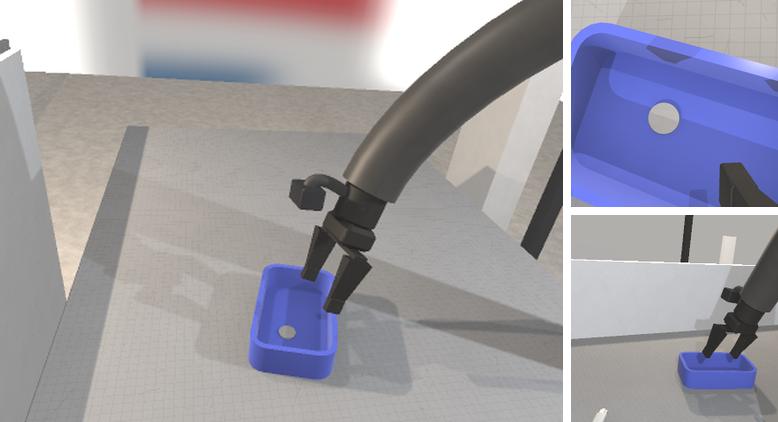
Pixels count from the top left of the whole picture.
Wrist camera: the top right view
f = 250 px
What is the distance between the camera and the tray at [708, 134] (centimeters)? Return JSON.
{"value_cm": 16.4}
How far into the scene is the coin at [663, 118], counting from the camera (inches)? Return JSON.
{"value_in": 6.6}
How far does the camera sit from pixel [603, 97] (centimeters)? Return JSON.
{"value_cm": 17.6}
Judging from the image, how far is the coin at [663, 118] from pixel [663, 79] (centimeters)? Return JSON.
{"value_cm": 2.7}
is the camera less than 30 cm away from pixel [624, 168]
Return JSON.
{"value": true}
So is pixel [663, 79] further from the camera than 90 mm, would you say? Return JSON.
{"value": true}
